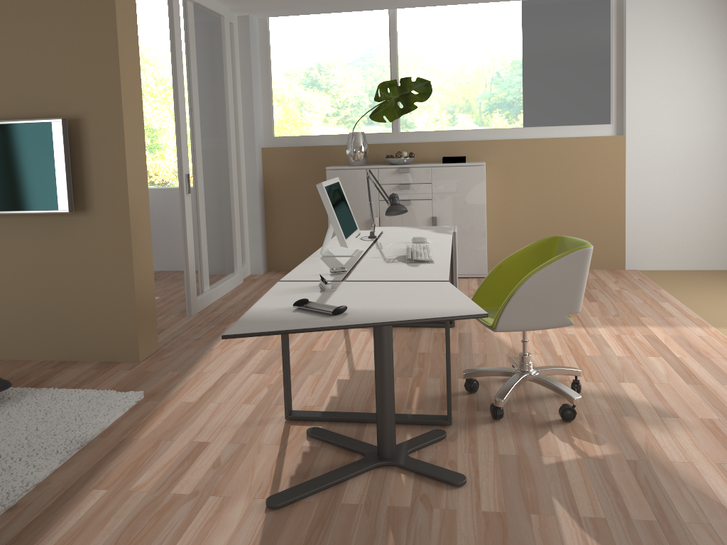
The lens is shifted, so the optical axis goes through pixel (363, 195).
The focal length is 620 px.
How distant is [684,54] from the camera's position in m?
5.82

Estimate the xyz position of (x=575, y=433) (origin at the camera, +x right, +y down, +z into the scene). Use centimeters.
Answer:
(95, 107, 281)

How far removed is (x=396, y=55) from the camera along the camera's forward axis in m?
6.32

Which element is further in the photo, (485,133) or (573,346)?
(485,133)

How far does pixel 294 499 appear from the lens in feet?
7.66

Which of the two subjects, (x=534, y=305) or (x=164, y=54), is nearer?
(x=534, y=305)

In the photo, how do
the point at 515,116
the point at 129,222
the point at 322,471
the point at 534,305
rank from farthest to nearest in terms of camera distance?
the point at 515,116
the point at 129,222
the point at 534,305
the point at 322,471

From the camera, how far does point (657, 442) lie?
2698 millimetres

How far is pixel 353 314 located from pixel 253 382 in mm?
1469

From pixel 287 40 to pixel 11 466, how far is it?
15.7 feet

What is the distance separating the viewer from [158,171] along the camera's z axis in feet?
43.6

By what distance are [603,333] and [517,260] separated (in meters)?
1.34

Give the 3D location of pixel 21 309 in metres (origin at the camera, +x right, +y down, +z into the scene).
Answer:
(-2.20, 0.73, 4.02)

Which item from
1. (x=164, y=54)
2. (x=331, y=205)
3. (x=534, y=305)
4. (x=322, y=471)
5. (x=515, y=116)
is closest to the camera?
(x=322, y=471)

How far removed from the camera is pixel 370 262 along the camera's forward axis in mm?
3336

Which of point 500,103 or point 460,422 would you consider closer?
point 460,422

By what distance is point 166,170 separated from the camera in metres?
13.3

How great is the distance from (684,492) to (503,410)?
90 centimetres

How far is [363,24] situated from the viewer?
6357 millimetres

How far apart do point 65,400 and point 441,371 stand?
80.6 inches

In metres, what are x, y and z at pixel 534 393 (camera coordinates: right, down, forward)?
(0.89, 1.03, 3.25)

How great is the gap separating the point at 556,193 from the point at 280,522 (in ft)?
15.2

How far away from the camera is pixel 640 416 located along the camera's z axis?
2.95m
